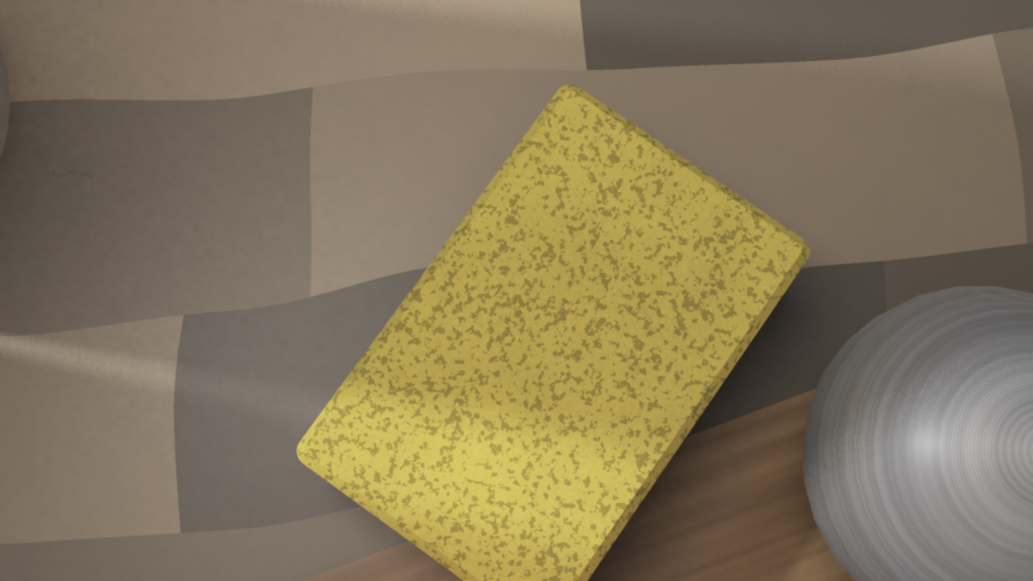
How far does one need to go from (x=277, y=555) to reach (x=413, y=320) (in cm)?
7.1

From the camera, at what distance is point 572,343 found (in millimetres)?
258

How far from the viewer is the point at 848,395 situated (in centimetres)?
24.5

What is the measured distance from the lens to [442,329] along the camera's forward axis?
25.8 cm

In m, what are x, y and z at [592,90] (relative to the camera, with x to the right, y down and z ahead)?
(0.018, -0.048, 0.309)

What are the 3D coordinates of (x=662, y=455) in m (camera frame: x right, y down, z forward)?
(0.029, 0.033, 0.254)

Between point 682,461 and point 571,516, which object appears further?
point 682,461

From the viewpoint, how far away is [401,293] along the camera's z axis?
30.0 cm

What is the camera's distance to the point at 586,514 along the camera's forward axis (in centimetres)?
25.2

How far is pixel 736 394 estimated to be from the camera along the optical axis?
0.972ft

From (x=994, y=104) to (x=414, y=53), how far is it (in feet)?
0.461

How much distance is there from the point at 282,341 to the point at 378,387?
0.050 m

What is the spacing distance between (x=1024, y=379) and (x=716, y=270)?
0.063 meters

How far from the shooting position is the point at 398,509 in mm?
252

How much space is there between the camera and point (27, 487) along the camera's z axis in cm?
29.3

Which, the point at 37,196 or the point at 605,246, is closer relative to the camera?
the point at 605,246

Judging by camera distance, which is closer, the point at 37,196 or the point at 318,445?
the point at 318,445

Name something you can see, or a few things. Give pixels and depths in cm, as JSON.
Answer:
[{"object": "sponge", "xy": [554, 351], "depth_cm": 25.8}]
